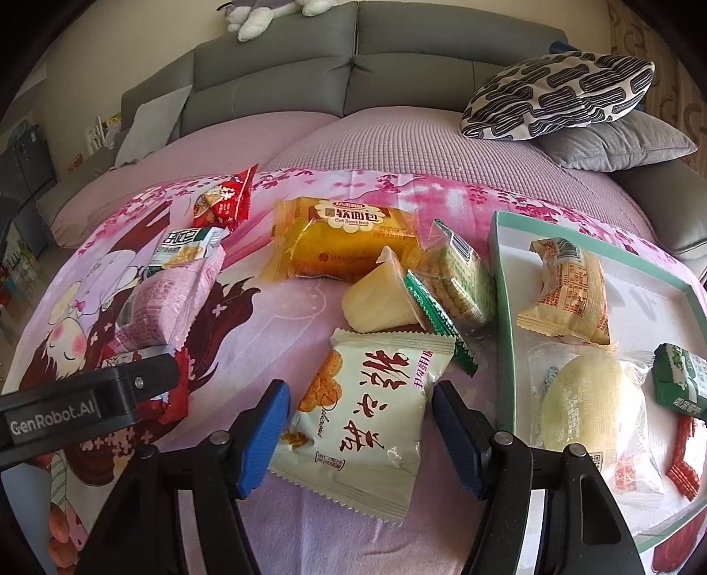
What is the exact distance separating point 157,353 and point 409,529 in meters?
0.16

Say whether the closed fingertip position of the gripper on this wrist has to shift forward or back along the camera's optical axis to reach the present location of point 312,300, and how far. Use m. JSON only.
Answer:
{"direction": "forward", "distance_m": 0.039}

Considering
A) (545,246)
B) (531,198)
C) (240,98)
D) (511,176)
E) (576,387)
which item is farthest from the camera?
(240,98)

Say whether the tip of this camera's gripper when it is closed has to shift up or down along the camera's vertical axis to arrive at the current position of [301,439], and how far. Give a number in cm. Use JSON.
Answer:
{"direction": "down", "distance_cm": 1.8}

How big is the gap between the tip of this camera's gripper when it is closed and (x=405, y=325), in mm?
38

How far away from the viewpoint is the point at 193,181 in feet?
1.08

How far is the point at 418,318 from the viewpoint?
0.417ft

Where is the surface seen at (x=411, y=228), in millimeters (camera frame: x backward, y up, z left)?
(-160, 52, -32)

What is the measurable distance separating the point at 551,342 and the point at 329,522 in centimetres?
15.1

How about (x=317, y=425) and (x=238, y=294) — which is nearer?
(x=317, y=425)

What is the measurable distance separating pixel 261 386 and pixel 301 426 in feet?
0.13

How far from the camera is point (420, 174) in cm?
28.6

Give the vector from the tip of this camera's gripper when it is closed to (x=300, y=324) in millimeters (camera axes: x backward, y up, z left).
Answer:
(-28, 30, 35)

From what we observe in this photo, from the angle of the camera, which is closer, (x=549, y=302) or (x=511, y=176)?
(x=549, y=302)

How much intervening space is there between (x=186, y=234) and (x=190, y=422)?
150 mm

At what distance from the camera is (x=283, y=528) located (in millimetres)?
89

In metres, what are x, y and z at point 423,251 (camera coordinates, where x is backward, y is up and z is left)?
(-0.146, 0.034, -0.036)

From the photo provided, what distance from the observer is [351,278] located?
17.4 cm

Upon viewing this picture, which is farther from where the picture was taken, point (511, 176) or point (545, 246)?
point (511, 176)

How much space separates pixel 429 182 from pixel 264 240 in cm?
18.0

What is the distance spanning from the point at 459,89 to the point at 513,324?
0.80 meters

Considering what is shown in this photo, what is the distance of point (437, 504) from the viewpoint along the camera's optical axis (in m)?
0.09

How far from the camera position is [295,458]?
4.08 inches

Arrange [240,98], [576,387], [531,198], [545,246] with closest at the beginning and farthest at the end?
[576,387] → [545,246] → [531,198] → [240,98]

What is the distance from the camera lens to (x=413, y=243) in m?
0.15

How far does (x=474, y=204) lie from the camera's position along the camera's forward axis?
9.09 inches

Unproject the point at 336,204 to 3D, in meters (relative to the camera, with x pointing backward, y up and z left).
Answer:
(-0.156, 0.066, 0.014)
